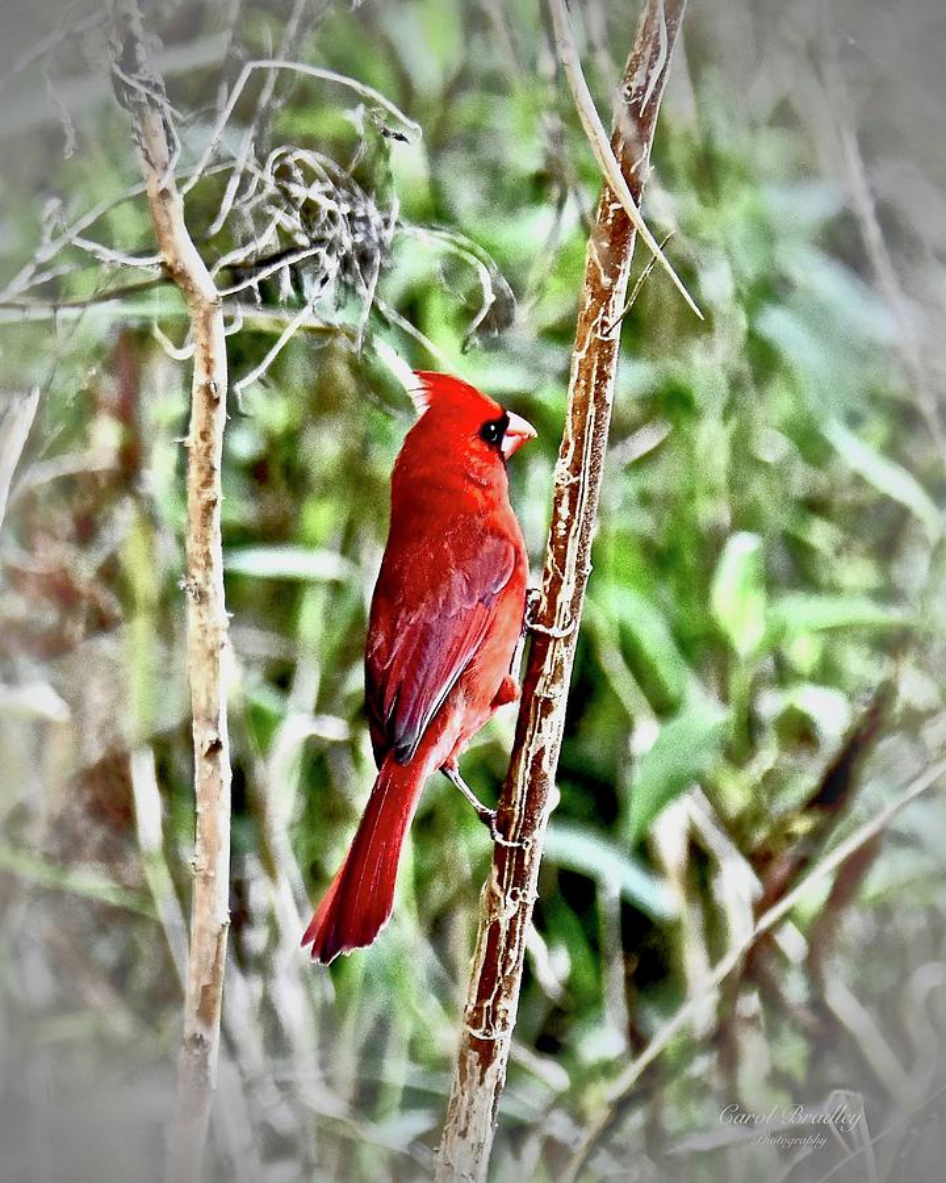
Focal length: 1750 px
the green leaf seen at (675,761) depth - 71.9 cm
